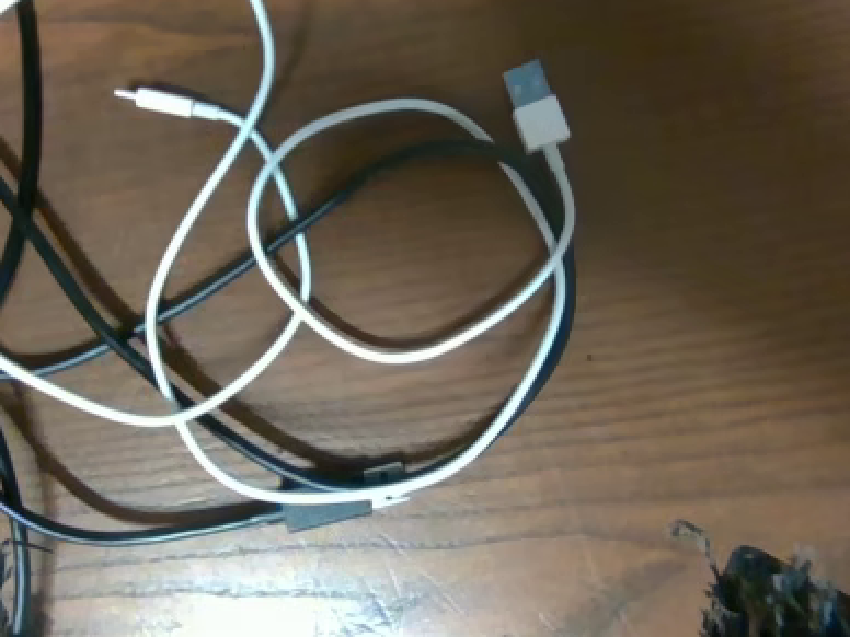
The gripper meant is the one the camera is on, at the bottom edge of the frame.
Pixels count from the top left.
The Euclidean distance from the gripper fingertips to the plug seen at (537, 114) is 17.5 centimeters.
